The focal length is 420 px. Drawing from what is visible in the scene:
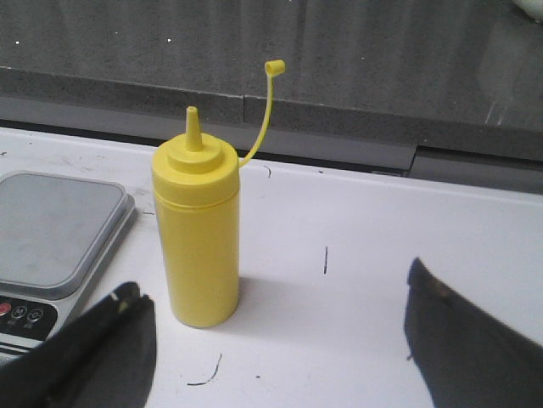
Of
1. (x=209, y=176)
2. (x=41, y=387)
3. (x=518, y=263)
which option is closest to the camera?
(x=41, y=387)

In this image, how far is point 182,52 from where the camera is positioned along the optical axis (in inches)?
24.08

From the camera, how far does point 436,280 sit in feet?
0.31

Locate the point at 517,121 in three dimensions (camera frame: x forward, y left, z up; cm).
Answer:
(49.7, -29.3, 8.6)

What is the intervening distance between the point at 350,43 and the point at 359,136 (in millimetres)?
228

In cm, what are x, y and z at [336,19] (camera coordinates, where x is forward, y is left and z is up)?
(76.5, -12.3, 31.6)

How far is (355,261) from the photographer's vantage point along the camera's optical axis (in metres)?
0.44

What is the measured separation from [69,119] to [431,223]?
0.50m

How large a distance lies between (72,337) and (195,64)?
0.55 m

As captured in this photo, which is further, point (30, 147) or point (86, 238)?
point (30, 147)

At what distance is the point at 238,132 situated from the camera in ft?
1.83

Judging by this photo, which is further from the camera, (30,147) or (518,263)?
(30,147)

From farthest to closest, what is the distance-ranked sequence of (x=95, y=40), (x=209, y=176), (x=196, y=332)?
1. (x=95, y=40)
2. (x=196, y=332)
3. (x=209, y=176)

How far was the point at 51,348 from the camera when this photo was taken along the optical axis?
0.07 meters

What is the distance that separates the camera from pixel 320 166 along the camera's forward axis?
1.915 feet

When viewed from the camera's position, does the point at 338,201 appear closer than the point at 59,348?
No

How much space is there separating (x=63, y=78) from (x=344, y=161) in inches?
14.99

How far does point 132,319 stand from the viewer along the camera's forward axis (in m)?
0.09

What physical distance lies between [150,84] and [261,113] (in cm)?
14.4

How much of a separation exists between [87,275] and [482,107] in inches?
19.11

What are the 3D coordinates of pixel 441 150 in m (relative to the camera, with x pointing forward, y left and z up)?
(0.541, -0.222, 0.057)

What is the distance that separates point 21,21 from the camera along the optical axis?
2.206 ft

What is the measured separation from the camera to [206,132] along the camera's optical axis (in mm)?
565
